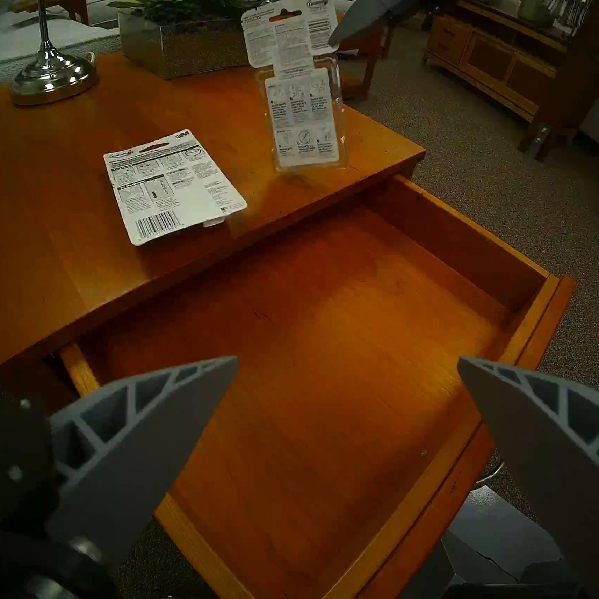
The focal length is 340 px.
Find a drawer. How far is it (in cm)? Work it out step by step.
Pixel: (449, 36)
Edge pixels: (440, 57), (454, 20)
Apparent size = √((454 - 440)² + (57 - 20)²) = 40 px
Real size ≈ 33.8 cm
Depth = focal length · real size / apparent size = 340 · 33.8 / 40 = 287.3 cm
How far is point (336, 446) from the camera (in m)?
0.30
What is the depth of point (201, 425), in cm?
9.3
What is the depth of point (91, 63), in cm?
49.6
